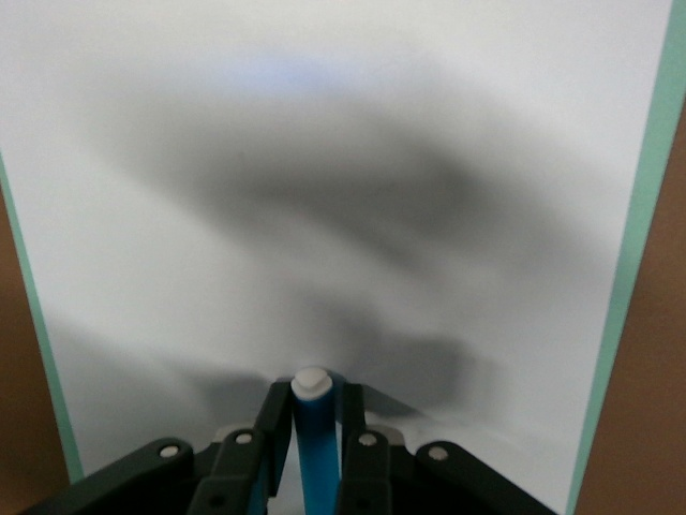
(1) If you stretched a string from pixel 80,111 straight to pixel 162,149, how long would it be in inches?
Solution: 1.2
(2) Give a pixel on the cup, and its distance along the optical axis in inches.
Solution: No cup in view.
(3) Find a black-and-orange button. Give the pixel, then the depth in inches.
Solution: Not in the image.
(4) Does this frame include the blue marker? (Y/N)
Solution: Y.
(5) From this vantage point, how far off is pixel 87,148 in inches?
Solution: 5.5
